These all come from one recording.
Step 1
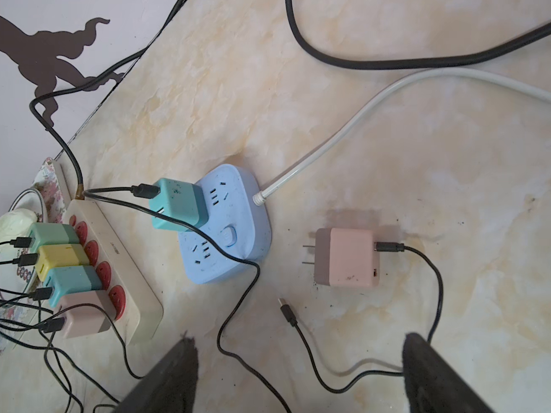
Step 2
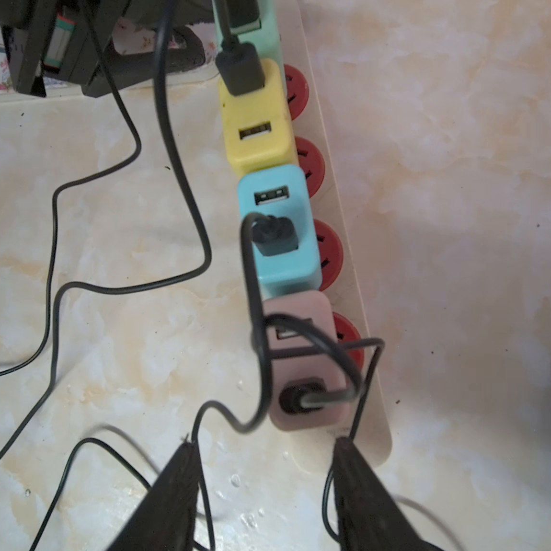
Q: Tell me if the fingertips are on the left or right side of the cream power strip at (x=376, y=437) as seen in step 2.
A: Left
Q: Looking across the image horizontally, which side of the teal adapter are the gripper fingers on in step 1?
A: Right
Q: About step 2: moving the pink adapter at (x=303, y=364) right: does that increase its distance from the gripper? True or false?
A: True
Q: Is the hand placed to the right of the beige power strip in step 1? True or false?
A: True
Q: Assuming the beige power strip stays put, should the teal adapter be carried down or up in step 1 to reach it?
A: Down
